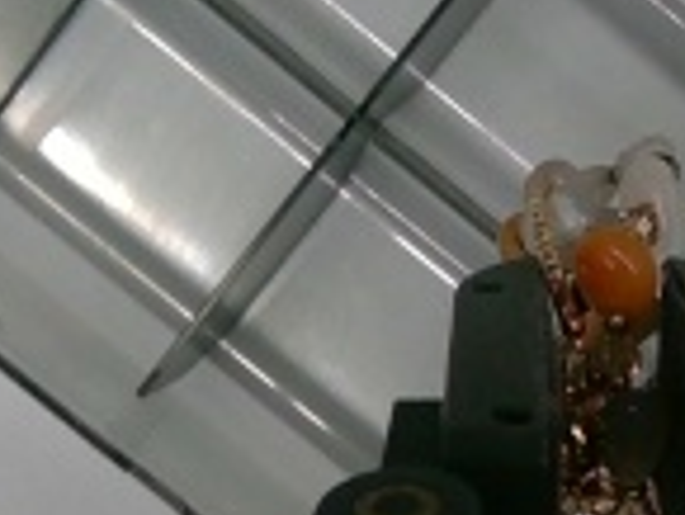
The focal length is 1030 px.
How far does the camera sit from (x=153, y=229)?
0.204 metres

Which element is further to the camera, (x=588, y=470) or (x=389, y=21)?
(x=389, y=21)

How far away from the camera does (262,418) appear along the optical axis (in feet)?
0.665

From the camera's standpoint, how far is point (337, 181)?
0.640ft

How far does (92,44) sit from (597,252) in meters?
0.136

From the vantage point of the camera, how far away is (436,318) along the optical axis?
0.194 m

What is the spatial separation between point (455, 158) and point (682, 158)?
0.137ft

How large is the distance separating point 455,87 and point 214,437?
8.2 centimetres

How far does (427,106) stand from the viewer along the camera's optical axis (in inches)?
7.51

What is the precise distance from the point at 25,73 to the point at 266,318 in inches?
2.52

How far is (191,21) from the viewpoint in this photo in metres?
0.198

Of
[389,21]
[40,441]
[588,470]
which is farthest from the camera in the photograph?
[40,441]

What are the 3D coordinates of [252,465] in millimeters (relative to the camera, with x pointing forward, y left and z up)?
(204, 17, -41)

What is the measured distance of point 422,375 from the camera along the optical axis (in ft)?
0.639

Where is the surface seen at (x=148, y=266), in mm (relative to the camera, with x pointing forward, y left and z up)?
(205, 36, -2)

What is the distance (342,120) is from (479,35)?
0.030m

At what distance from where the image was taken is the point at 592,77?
18.4 cm

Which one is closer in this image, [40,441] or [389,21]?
[389,21]

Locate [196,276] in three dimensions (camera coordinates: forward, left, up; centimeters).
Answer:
(20.3, 2.7, -0.4)

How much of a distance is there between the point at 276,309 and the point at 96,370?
3.8 centimetres

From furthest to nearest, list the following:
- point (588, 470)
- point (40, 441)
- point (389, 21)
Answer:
point (40, 441) → point (389, 21) → point (588, 470)

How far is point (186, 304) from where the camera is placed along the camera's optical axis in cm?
20.4
